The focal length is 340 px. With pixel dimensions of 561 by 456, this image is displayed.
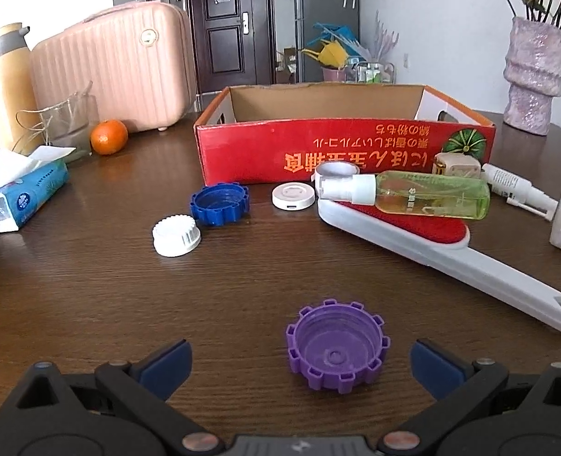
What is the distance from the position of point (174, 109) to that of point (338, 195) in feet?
1.419

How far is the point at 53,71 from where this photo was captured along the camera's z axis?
0.480m

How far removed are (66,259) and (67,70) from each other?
414 mm

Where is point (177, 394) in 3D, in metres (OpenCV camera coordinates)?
(-0.059, 0.091, 0.170)

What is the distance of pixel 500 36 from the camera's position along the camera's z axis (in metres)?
0.873

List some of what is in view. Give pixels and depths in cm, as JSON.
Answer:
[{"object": "green bottle", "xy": [428, 189], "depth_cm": 23.2}, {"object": "open red box", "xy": [346, 153], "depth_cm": 34.8}, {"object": "counter", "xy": [74, 299], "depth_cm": 23.9}, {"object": "purple cap", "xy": [335, 350], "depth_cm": 18.1}, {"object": "white brush", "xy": [433, 250], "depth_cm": 22.8}]

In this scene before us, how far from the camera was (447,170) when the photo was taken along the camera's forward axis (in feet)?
1.025

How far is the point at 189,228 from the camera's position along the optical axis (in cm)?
28.0

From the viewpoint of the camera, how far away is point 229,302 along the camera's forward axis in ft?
0.752

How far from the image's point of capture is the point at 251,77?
4556 mm

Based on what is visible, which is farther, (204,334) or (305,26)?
(305,26)

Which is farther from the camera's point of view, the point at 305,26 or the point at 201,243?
the point at 305,26

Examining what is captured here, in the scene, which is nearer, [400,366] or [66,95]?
[400,366]

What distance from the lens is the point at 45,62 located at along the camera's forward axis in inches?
18.44

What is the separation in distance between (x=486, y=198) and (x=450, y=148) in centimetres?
13.7

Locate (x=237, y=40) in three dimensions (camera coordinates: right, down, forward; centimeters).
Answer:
(-62.1, -260.6, 424.8)

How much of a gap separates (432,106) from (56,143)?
2.036 feet

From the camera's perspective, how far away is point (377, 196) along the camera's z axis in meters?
0.239
